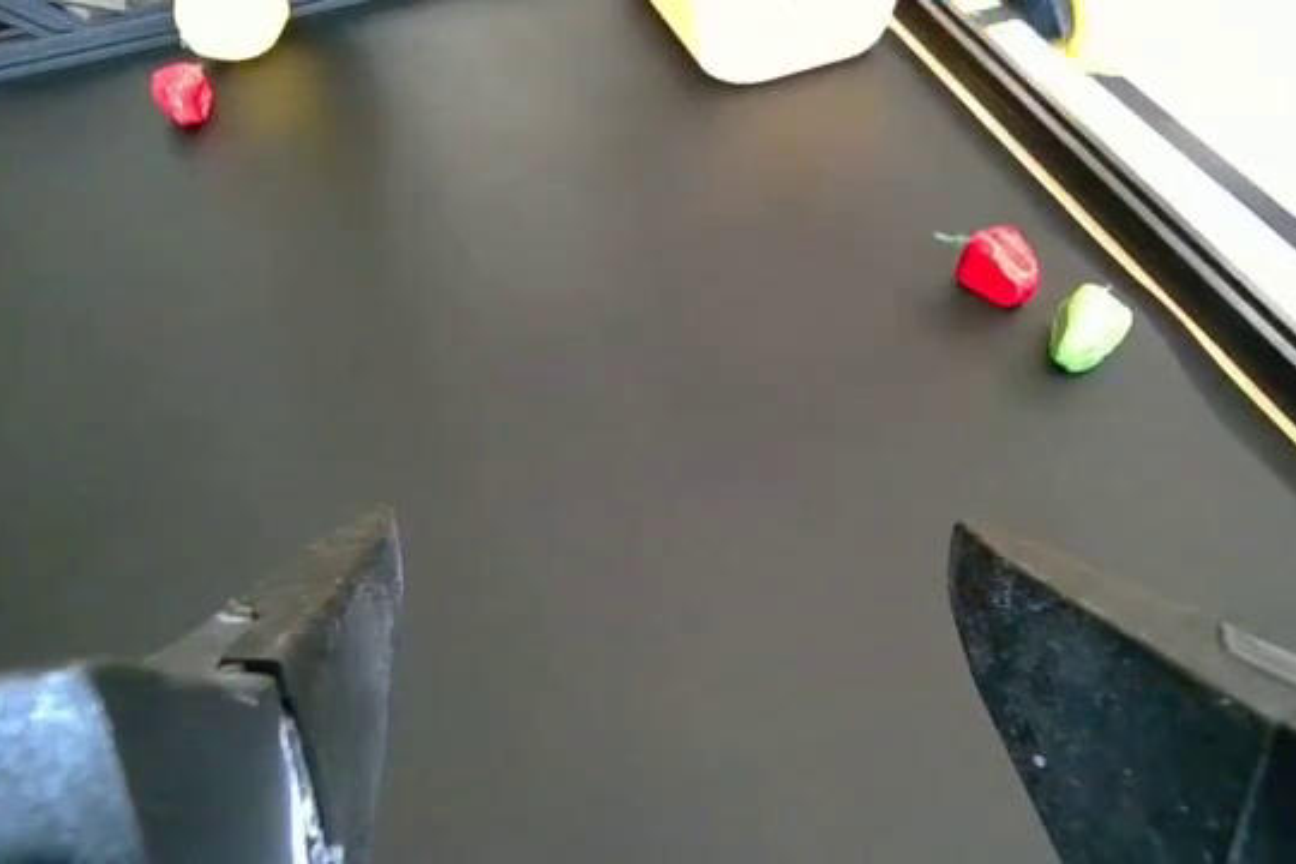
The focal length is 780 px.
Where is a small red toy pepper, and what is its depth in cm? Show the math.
Location: (181, 85)
Opposite edges: (182, 63), (182, 126)
Apparent size = 126 - 63 = 63 px
Physical size ≈ 3.7 cm
Depth = focal length × physical size / apparent size = 780 × 3.7 / 63 = 45.8 cm
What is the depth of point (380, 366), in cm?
35.5
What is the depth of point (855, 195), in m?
0.407
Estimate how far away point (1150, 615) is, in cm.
7.1
